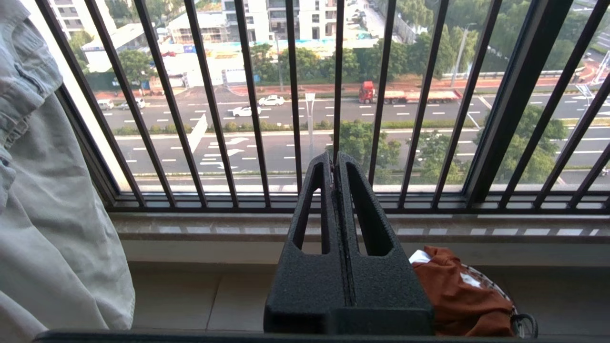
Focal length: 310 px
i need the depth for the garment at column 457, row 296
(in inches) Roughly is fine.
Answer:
30in.
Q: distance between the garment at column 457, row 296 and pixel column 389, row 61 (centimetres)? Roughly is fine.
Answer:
64cm.
